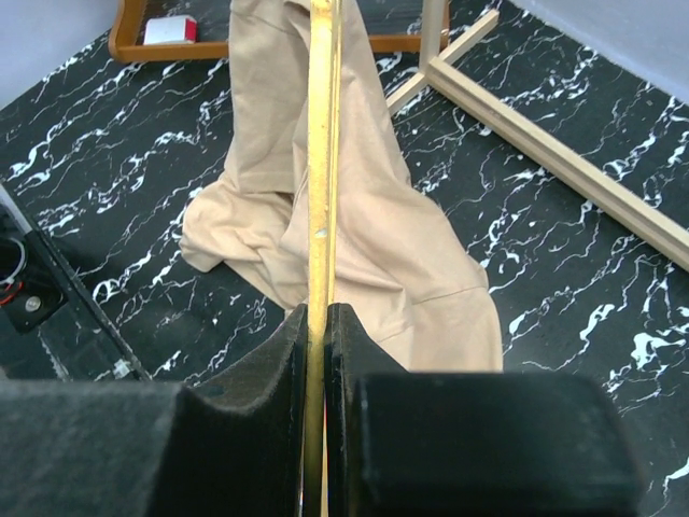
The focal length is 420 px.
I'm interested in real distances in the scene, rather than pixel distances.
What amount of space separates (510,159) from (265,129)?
30.2cm

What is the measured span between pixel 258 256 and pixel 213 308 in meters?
0.09

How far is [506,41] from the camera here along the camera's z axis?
58.7 cm

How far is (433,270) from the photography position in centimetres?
42.8

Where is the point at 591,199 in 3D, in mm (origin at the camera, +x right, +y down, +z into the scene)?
(287, -73, 490)

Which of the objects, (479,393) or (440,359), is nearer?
(479,393)

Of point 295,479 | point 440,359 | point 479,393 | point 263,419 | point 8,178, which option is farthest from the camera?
point 8,178

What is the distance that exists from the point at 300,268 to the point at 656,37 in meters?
0.52

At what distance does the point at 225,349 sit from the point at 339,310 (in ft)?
1.27

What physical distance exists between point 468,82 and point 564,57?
0.16 metres

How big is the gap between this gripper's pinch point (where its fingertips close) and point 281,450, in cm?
7.4

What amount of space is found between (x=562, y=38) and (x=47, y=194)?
749 millimetres

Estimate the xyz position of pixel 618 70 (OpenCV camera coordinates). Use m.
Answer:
(0.360, -0.253, 0.551)

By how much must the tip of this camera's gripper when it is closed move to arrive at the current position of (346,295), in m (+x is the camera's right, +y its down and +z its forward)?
(0.009, 0.014, 0.248)

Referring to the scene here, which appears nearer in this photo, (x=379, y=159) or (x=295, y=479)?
(x=295, y=479)

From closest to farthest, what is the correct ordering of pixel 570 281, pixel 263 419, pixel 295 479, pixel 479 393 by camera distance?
pixel 479 393 → pixel 263 419 → pixel 295 479 → pixel 570 281

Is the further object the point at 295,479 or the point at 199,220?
the point at 199,220

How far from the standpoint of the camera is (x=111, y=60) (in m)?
0.66

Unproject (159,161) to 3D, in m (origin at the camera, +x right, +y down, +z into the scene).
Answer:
(-0.258, -0.141, 0.585)

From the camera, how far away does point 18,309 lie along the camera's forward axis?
1.738 ft

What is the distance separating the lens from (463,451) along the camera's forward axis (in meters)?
0.03

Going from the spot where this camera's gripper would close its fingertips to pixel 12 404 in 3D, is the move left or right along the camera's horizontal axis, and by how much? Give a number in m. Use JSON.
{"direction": "left", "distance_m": 0.017}

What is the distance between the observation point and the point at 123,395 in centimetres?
3.2

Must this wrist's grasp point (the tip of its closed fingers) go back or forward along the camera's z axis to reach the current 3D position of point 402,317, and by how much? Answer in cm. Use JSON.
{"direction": "forward", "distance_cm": 23.8}

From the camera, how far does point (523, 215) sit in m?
0.50

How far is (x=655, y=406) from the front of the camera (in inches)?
16.58

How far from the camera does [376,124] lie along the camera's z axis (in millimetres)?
438
